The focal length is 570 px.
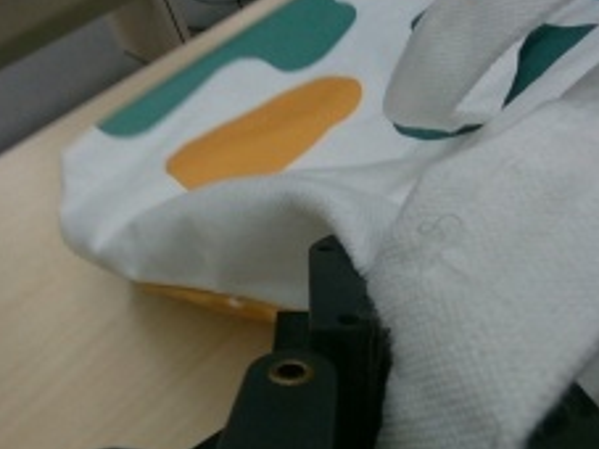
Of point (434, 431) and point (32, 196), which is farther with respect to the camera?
point (32, 196)

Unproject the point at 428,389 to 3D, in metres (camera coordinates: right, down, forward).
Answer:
(0.017, 0.022, 0.074)

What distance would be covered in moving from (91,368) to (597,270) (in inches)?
9.73

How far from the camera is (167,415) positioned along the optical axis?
0.24 metres

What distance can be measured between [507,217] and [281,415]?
42 mm

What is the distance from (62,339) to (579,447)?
274 mm

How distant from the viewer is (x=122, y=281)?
1.011 ft

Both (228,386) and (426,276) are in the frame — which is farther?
(228,386)

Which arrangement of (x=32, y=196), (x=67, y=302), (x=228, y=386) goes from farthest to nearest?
1. (x=32, y=196)
2. (x=67, y=302)
3. (x=228, y=386)

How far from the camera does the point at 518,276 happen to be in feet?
0.25

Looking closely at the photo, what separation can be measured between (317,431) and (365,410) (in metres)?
0.02

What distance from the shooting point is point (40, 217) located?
36.5cm

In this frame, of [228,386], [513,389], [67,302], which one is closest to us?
[513,389]

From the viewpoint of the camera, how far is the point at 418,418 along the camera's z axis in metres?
0.07

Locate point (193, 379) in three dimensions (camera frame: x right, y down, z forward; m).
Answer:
(-0.046, 0.068, 0.251)

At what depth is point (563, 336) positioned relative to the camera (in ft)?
0.22

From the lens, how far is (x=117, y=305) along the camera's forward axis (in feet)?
0.97

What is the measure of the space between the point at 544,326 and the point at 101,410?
0.23m

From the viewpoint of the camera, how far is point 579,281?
72 mm

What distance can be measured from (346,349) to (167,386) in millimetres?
192

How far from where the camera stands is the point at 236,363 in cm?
25.2

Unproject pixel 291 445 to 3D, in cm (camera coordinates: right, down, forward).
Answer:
(-0.1, 2.3, 5.9)
